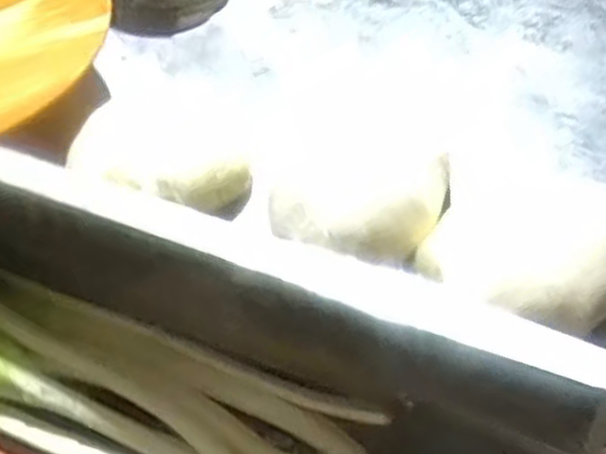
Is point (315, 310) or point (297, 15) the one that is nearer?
point (315, 310)

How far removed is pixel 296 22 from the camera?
3.009 ft

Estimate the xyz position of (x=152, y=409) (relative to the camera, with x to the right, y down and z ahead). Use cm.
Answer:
(-13.0, 16.0, 67.1)

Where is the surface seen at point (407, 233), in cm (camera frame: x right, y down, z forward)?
(8.8, 0.7, 64.0)

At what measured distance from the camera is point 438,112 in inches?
31.85

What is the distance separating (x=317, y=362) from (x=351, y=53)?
39.0cm

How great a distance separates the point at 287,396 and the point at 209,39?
43.5cm

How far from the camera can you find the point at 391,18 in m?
0.90

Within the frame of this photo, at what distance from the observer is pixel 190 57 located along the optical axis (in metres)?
0.90

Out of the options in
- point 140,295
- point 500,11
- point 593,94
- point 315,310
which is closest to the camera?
point 315,310

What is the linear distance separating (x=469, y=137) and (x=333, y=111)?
6.09 inches

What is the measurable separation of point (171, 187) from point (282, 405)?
0.21 m

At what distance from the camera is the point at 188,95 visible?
2.892 ft

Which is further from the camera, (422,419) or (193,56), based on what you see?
(193,56)

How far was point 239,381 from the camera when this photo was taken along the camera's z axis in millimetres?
696

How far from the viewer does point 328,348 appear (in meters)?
0.61

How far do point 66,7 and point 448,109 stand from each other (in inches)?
14.90

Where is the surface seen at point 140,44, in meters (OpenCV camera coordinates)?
(-0.173, -0.193, 0.898)

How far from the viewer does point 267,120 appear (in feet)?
2.81

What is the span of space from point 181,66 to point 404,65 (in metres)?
0.24

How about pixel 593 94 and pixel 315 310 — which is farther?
pixel 593 94

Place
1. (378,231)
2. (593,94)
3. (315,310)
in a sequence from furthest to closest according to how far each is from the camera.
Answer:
(593,94) > (378,231) > (315,310)

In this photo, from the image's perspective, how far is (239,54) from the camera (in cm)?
90.3
